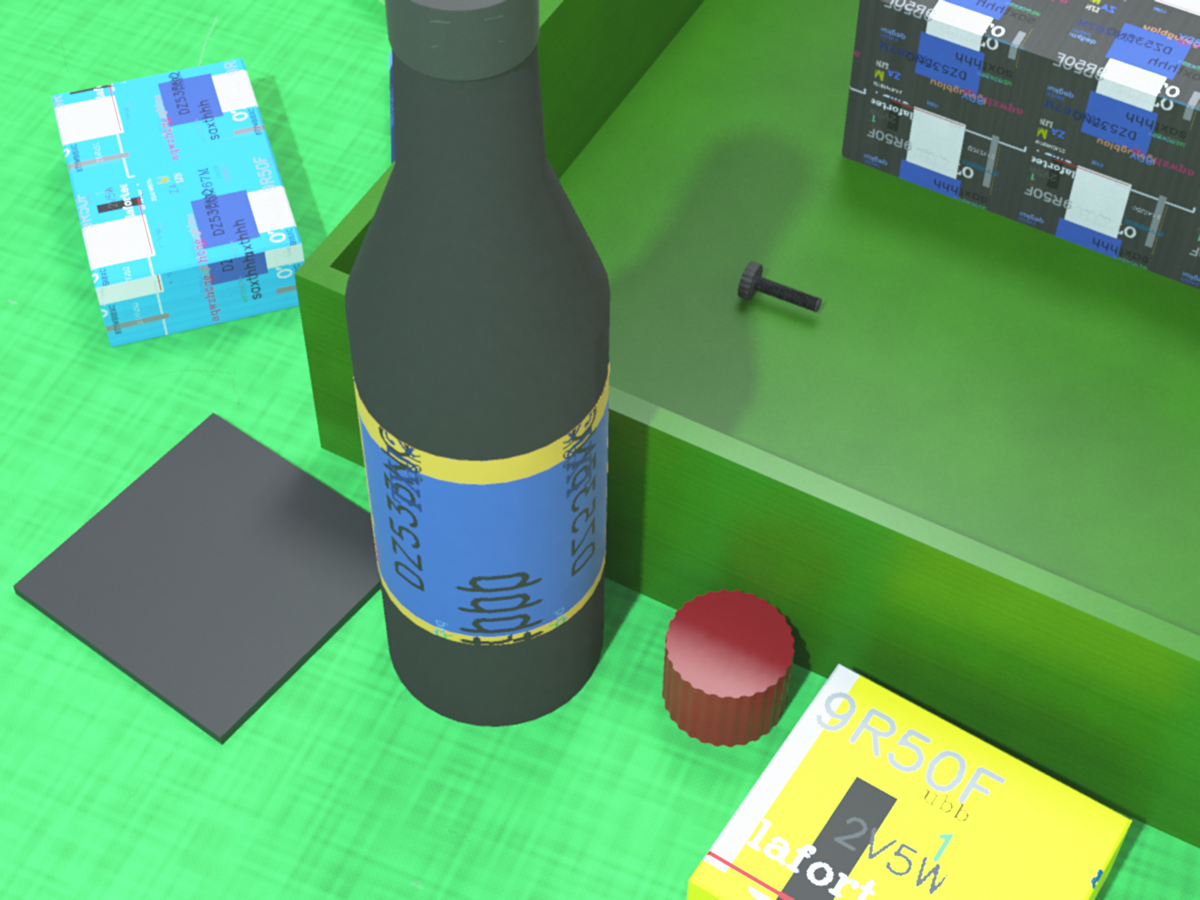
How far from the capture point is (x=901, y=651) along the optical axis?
0.537m

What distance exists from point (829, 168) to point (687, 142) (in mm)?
49

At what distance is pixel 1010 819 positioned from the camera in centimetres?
50.5

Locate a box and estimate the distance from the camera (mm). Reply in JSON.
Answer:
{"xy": [179, 201], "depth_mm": 638}

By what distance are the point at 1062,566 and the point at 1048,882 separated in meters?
0.117

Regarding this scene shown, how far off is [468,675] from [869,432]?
0.505 feet

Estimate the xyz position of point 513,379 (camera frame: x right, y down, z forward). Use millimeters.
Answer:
(-19, -15, 445)

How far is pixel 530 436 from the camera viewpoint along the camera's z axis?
0.461 m

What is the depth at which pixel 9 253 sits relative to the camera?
662 millimetres

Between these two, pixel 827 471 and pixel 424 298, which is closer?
pixel 424 298

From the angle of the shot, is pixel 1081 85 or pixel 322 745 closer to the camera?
pixel 322 745

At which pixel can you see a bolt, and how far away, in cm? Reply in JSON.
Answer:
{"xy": [773, 289], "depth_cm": 64.1}

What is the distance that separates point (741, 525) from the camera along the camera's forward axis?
1.750 feet

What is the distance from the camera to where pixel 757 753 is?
549 mm

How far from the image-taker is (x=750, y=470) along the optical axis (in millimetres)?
515

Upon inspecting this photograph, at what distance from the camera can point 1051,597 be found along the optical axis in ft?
1.610

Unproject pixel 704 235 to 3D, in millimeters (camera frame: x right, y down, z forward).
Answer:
(34, -69, 666)

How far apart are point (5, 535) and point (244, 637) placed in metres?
0.082
